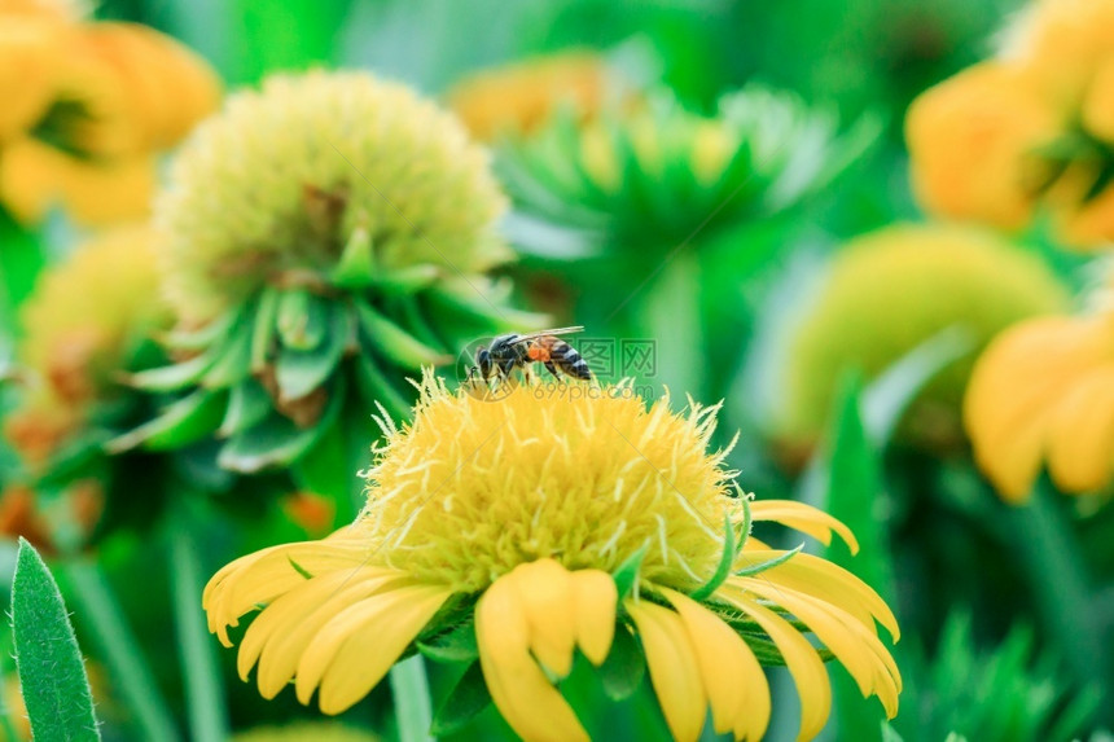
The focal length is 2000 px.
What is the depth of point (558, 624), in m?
0.12
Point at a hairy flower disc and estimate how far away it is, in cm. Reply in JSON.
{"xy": [549, 487], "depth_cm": 13.2}
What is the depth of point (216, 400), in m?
0.17
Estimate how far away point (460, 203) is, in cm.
16.6
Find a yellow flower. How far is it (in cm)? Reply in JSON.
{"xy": [324, 191], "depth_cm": 16.1}
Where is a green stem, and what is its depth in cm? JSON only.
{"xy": [1058, 583], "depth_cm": 19.6}
